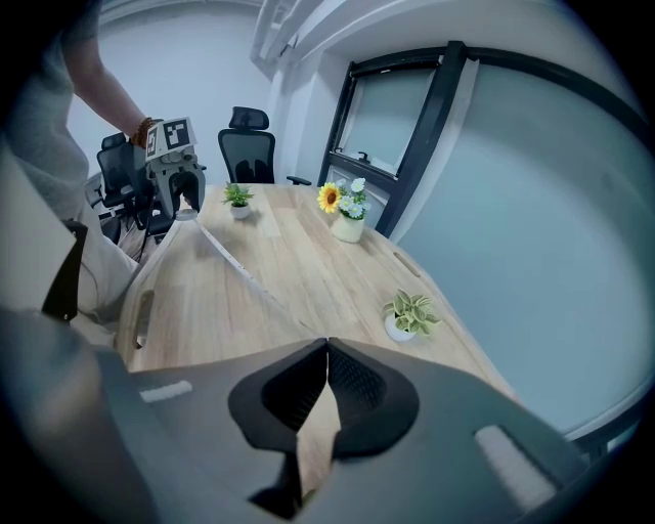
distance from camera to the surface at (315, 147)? 116.5 cm
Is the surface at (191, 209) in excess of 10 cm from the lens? yes
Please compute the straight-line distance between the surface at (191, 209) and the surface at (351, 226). 40.7 cm
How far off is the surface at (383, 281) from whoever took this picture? 38.4 cm
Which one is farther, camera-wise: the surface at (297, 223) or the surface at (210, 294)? the surface at (297, 223)
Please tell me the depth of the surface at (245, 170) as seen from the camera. 100.8 cm
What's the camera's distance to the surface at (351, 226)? 44.9 cm
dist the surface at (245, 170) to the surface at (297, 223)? 94.9 cm
